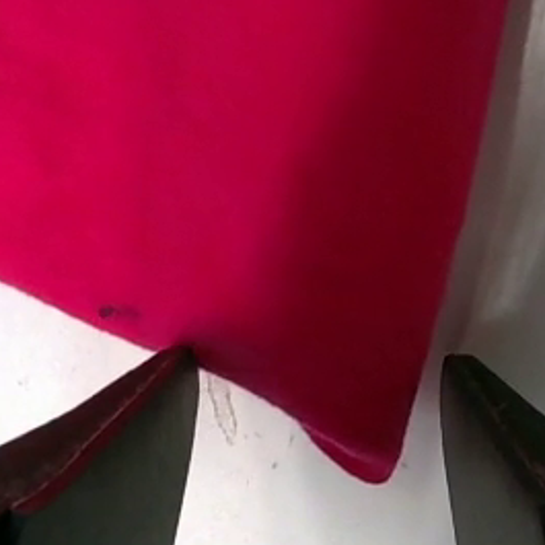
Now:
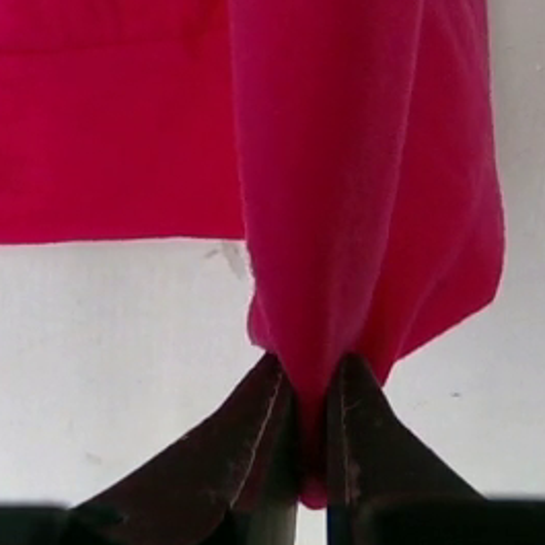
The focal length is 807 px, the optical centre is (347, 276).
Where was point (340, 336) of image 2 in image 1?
moved
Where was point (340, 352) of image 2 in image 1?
moved
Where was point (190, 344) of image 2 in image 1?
hidden
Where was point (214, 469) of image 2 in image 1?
on the gripper
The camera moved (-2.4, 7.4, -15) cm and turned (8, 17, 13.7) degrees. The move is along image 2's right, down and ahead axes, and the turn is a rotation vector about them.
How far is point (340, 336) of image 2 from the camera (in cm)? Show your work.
In image 1: it moved, so can't triangulate
Depth by eye ≈ 13.9 cm
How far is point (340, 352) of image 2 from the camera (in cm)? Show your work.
In image 1: it moved, so can't triangulate
Depth by eye ≈ 13.9 cm
